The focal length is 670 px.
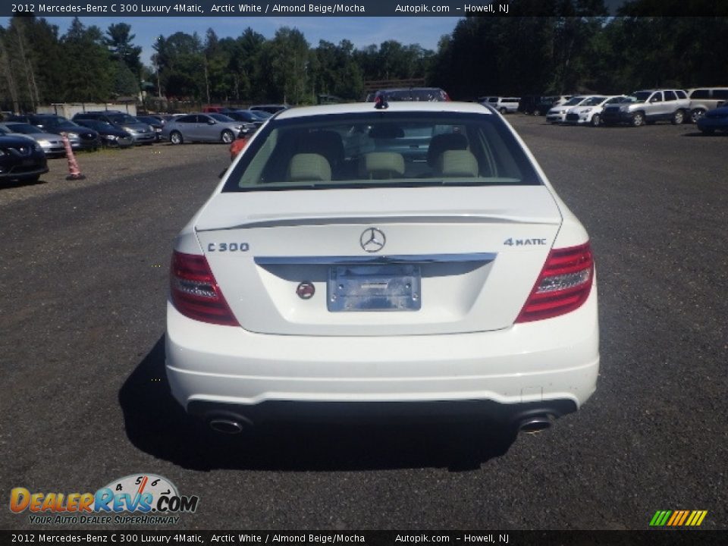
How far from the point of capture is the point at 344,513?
288 centimetres

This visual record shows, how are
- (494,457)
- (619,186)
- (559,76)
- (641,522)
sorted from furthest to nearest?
(559,76), (619,186), (494,457), (641,522)

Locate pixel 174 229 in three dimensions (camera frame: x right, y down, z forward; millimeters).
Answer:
(-2600, -597, 9234)

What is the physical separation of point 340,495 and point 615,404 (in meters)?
1.72

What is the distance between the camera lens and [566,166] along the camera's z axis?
16688 mm

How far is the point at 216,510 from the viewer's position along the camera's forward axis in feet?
9.55

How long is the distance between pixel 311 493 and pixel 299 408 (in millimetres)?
511

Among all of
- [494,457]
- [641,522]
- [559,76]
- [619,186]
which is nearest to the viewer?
[641,522]

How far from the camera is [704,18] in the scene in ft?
167

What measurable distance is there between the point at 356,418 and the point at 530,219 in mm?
1095

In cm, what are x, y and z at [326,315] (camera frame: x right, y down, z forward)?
(-15, 18, 277)

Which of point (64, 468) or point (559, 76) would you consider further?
point (559, 76)

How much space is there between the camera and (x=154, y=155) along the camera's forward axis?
24.9 m

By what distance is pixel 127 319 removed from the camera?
5402 mm

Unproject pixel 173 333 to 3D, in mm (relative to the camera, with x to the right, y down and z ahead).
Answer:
(-819, 259, 2896)

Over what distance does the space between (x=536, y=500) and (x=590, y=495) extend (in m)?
0.24

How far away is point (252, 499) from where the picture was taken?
299 cm

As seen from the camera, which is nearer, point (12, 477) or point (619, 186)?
point (12, 477)

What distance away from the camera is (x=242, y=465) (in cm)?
328

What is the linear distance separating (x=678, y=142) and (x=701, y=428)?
78.0 feet

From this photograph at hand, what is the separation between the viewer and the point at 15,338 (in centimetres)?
502

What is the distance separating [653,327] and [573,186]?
8258mm

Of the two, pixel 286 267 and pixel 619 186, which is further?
pixel 619 186
